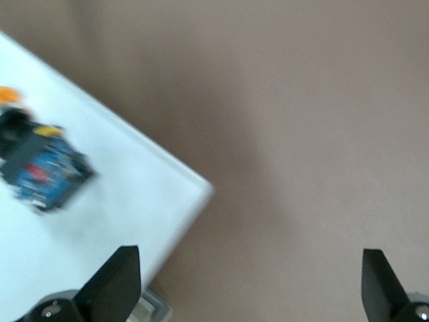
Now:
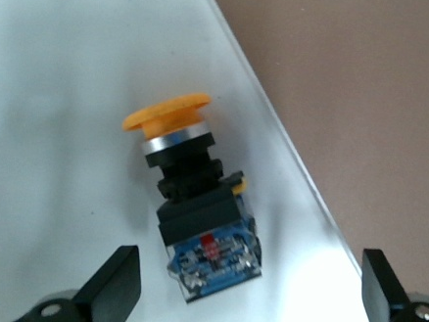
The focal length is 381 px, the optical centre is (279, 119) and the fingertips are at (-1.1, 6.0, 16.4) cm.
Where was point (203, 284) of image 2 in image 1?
[45, 199]
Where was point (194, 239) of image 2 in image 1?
[23, 172]
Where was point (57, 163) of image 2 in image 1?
out of view
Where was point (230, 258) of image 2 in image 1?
[53, 174]
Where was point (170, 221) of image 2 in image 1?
[4, 168]
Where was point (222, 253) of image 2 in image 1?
[46, 172]
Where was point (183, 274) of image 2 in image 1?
[31, 199]
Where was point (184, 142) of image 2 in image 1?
out of view
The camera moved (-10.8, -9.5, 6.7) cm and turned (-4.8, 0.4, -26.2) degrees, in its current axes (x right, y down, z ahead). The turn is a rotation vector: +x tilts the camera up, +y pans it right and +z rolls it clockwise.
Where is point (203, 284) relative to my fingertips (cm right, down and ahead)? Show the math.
Match in image 1: (45, 199)
Lens distortion: small
With the camera's turn undone = (45, 199) rotated by (4.8, -0.4, 26.2) degrees = (38, 56)
Parallax in y = 56 - 284 = -228 px
Pixels from centre = 56 - 119 = -63 px
Depth = (focal length · move down - pixels from centre · move ahead) / parallax = (381 · (-9.5) - (-63) · 6.7) / (-228) = (-3619.5 - (-422.1)) / (-228) = -3197.4 / (-228) = 14.0 cm
Right of the camera = (x - centre x) · depth / focal length = (203 - 279) · 14.0 / 381 = -2.8 cm
Down from the camera = (y - centre y) · depth / focal length = (284 - 119) · 14.0 / 381 = 6.1 cm
From the fingertips = (right, down, depth) - fingertips = (-2.8, 6.1, 14.0) - (-1.1, 6.0, 16.4) = (-1.7, 0.1, -2.4) cm
Between the fingers? yes
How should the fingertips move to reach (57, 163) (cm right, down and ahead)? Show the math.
Match in image 1: out of view, so can't triangulate
Depth by eye ≈ 17.7 cm
Right of the camera ≈ -10.5 cm
Down from the camera ≈ 2.1 cm
From the fingertips = (right, down, depth) - fingertips = (-10.5, 2.1, 17.7) - (-1.1, 6.0, 16.4) = (-9.4, -3.9, 1.3) cm
Between the fingers? no
